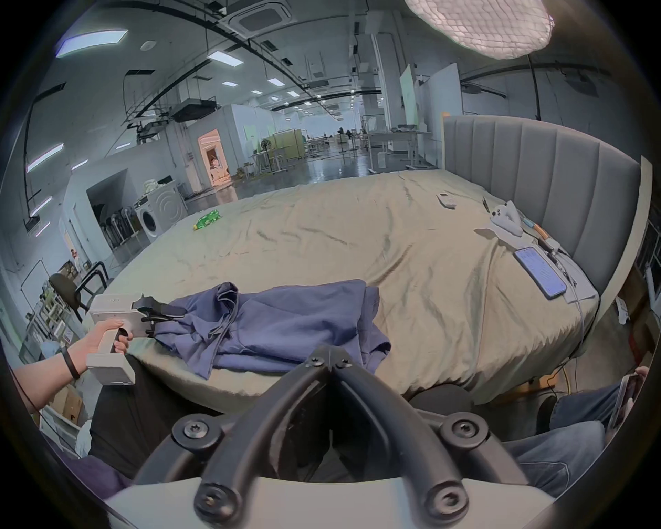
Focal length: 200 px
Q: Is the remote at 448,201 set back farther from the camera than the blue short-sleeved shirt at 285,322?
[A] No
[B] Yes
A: B
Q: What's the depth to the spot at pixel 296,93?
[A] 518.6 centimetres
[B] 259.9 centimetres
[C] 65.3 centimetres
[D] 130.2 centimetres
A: A
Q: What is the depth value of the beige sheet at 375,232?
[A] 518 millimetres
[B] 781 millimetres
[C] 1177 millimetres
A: A
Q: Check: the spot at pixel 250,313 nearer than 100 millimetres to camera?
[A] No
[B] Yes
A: A
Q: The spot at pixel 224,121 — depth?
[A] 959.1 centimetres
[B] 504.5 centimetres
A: B
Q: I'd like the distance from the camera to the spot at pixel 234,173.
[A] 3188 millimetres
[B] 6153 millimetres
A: B
